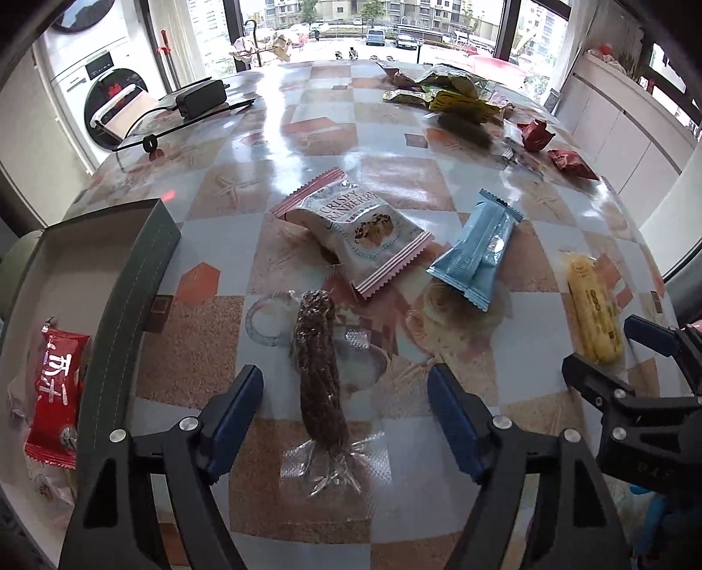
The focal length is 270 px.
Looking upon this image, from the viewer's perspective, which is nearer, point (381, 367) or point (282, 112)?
point (381, 367)

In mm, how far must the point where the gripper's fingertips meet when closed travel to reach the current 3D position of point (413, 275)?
62

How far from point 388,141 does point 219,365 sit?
216 mm

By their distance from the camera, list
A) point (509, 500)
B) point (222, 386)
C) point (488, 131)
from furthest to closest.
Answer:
point (488, 131) > point (222, 386) > point (509, 500)

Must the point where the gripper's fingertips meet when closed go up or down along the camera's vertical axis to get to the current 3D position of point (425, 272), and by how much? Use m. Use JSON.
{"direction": "up", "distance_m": 0.049}

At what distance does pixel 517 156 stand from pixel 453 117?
0.078m

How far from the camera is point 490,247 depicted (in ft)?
0.437

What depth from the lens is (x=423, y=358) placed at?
0.122m

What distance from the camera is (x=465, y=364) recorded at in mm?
120

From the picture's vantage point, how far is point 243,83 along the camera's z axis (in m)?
0.319

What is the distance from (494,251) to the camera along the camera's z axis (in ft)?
0.434

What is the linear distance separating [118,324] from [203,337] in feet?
0.168

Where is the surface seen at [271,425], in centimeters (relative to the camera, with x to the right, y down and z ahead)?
(-3.3, 5.7, 10.9)

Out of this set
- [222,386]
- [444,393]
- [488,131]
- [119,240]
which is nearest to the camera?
[444,393]

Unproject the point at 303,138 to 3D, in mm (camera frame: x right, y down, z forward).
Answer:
(-37, -145, 210)

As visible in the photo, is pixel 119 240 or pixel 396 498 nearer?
pixel 396 498

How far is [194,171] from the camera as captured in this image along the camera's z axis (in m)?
0.197

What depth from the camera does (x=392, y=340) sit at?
4.98 inches

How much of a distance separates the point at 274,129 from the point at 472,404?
0.894 ft

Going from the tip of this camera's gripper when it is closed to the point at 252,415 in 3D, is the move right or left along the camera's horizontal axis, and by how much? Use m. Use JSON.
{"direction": "left", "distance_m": 0.038}

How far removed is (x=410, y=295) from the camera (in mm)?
137

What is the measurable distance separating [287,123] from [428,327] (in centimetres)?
23.7

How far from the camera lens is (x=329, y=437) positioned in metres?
0.102

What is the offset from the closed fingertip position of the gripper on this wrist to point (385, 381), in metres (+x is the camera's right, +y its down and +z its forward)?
(0.019, 0.003, -0.013)

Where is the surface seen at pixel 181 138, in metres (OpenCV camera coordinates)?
(-0.194, -0.192, 0.236)

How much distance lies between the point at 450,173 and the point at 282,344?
0.177 meters

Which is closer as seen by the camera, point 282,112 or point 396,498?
point 396,498
